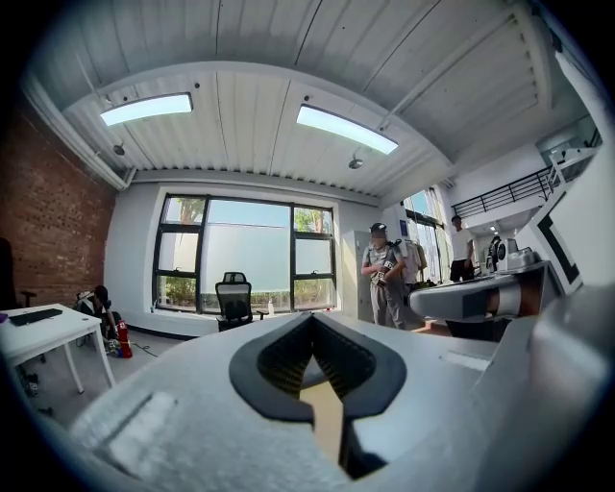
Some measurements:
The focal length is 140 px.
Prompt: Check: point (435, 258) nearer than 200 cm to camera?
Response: Nope

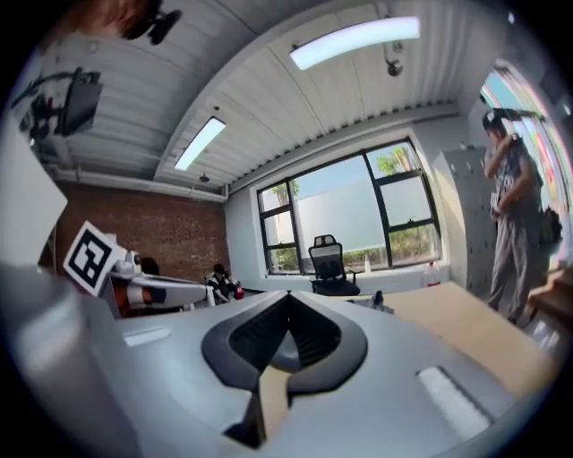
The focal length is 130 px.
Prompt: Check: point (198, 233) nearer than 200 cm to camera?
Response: Nope

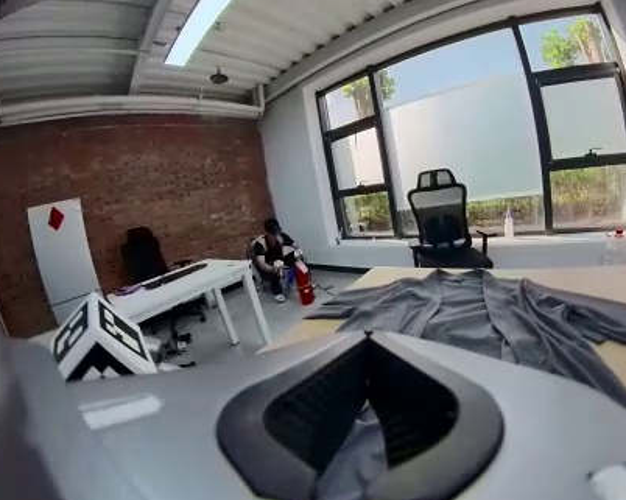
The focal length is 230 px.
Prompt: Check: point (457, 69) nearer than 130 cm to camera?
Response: Nope

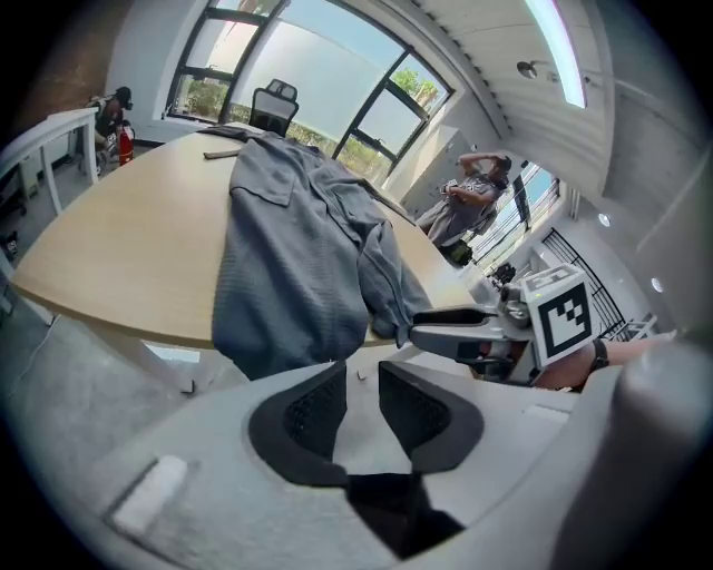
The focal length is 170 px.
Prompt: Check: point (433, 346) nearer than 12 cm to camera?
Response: Nope

